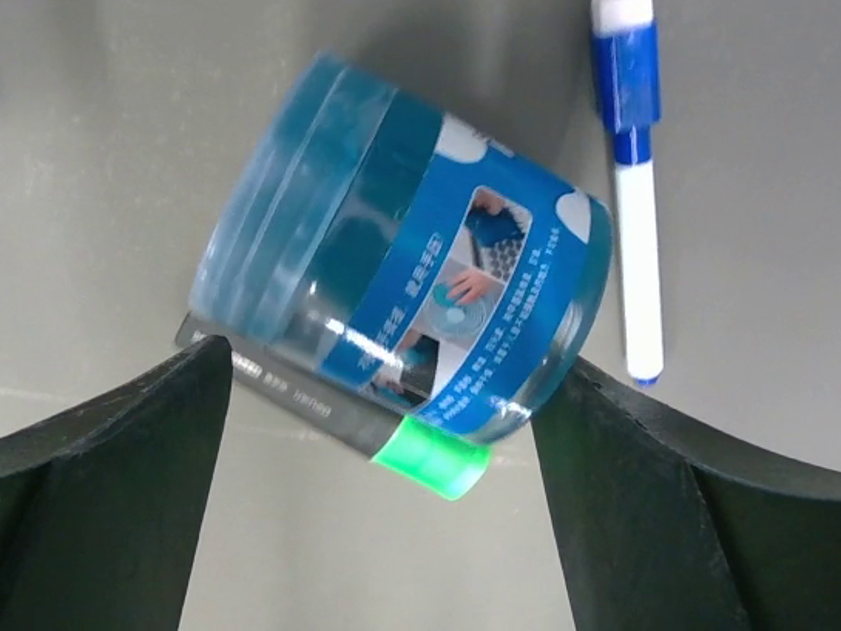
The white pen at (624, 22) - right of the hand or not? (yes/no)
yes
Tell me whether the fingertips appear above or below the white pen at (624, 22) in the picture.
below
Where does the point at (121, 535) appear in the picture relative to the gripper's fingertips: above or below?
below
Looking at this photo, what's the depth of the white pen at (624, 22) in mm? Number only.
134
